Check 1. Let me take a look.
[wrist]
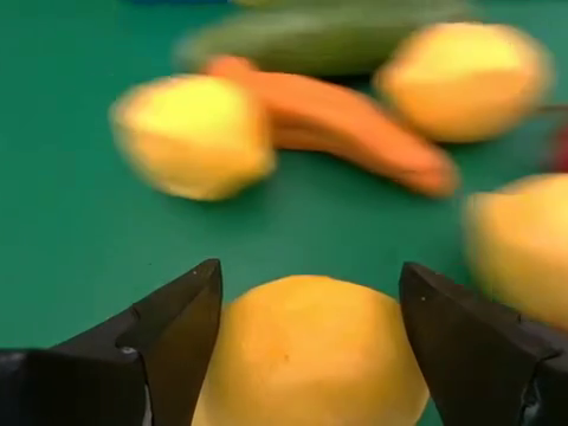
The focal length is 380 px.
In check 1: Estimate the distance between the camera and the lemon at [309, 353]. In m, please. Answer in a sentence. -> Its depth is about 0.094 m.
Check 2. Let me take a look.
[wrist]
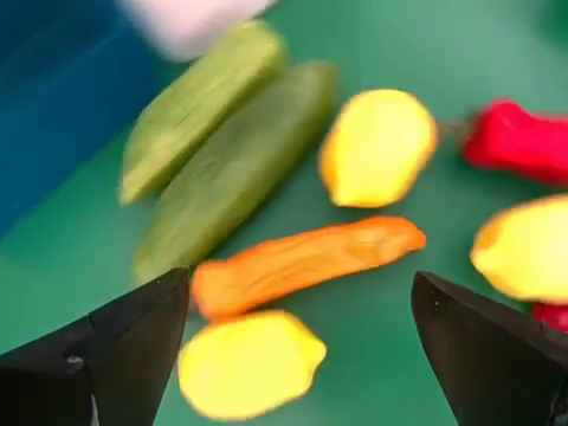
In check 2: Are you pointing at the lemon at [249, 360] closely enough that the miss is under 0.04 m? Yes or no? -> No.
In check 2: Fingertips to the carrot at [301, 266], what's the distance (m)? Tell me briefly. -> approx 0.070 m
